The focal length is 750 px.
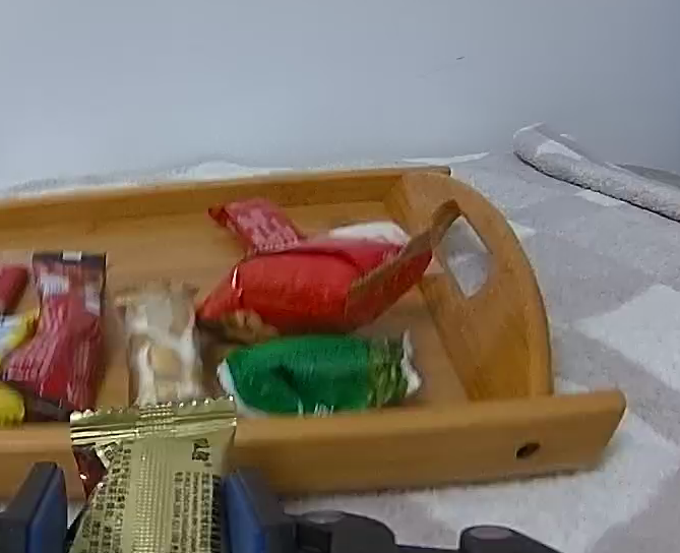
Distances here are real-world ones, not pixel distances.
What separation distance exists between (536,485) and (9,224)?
1.126 feet

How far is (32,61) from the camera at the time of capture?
614 mm

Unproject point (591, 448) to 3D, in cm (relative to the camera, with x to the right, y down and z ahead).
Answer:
(8.1, 5.2, 22.7)

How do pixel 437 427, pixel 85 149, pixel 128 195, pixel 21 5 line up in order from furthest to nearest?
pixel 85 149 > pixel 21 5 > pixel 128 195 > pixel 437 427

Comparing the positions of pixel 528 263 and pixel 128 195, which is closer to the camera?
pixel 528 263

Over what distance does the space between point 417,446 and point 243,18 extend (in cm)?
49.1

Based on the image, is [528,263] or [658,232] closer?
[528,263]

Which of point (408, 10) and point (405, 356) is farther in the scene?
point (408, 10)

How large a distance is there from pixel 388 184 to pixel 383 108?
0.23 meters

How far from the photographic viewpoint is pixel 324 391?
237 mm

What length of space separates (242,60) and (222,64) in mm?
18

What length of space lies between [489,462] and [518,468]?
11mm

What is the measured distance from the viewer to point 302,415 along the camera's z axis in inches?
9.32

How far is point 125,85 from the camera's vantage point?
632 millimetres

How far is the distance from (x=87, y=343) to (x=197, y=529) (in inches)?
6.22

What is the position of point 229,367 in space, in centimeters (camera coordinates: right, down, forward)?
(-3.8, 3.2, 26.0)

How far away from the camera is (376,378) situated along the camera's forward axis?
0.781 feet

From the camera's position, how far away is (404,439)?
216 millimetres

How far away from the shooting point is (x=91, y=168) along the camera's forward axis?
2.162 ft

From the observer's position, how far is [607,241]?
422 millimetres

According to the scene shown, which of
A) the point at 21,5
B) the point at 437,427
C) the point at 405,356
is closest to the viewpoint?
the point at 437,427

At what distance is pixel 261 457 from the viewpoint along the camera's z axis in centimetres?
21.5

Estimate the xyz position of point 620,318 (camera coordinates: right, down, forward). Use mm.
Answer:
(130, 18, 331)
